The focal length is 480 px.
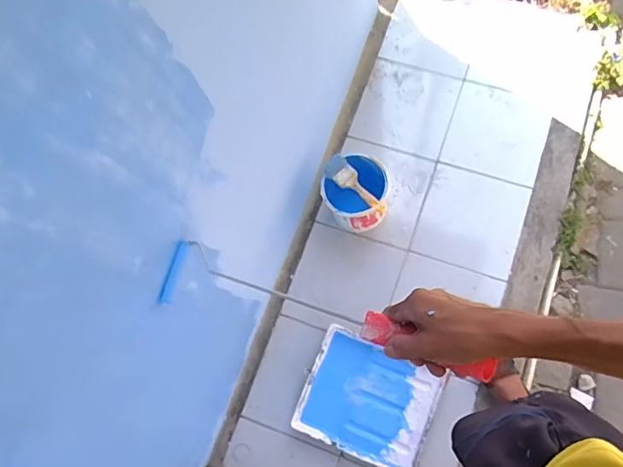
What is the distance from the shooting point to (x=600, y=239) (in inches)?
53.22

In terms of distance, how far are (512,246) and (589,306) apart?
0.27 m

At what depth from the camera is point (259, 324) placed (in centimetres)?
135.0

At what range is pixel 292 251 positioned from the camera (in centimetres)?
143.1

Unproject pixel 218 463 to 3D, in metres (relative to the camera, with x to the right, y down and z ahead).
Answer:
(-0.247, 0.617, 1.306)

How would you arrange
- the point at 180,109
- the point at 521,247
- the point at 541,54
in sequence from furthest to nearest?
the point at 541,54 > the point at 521,247 > the point at 180,109

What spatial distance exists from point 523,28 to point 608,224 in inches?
28.60

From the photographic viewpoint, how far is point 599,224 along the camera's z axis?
4.410 ft

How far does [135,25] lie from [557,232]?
120.7 centimetres

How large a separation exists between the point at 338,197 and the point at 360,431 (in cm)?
62.2

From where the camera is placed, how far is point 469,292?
140.6 cm

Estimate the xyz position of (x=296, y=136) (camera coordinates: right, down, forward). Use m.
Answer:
(-0.041, -0.267, 1.324)

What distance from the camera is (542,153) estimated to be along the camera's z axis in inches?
55.11

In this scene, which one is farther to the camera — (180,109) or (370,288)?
(370,288)

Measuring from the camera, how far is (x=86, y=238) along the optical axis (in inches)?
24.58

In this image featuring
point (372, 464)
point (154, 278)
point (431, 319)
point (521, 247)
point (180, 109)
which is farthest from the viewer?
point (521, 247)

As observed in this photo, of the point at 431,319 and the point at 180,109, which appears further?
the point at 180,109

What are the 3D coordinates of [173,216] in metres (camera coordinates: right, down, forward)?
(-0.221, -0.027, 0.788)

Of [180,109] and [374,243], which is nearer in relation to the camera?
[180,109]

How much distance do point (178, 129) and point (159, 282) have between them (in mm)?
251

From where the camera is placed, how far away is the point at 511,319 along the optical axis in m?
0.38

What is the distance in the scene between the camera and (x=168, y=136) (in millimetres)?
709

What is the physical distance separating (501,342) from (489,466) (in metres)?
0.29
